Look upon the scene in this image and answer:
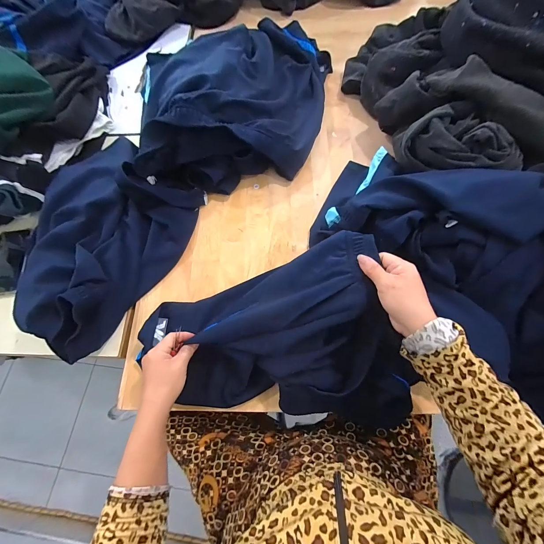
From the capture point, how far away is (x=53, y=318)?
1.339 feet

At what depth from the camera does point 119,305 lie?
1.546ft

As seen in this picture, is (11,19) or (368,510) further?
(11,19)

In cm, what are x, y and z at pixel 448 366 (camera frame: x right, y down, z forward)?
(20.0, 10.6, 29.0)

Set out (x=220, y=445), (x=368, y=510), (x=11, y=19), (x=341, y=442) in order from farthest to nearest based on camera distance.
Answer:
(x=11, y=19) > (x=220, y=445) > (x=341, y=442) > (x=368, y=510)

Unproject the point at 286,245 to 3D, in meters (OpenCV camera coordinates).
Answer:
(0.030, -0.054, 0.522)

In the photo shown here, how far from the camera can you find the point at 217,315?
1.502 feet

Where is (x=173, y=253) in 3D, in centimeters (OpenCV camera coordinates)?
(-19.7, -3.7, 51.5)

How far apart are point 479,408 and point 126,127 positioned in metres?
0.91

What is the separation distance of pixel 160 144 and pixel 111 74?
1.590 feet

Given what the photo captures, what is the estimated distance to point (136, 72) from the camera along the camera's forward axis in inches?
29.41

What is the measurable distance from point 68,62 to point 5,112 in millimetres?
280

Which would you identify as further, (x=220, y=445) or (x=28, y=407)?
(x=28, y=407)

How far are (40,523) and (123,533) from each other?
3.651 feet

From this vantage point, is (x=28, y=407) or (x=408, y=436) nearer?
(x=408, y=436)

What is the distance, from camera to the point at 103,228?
0.49 metres

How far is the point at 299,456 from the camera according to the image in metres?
0.37

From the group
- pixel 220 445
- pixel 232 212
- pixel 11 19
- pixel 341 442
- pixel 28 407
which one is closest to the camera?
pixel 341 442

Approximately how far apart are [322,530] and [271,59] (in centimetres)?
81.7

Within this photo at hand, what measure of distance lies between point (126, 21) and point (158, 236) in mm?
733

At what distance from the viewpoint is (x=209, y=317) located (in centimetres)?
46.3

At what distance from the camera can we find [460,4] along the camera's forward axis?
48.2 centimetres

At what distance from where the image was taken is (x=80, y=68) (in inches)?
26.58
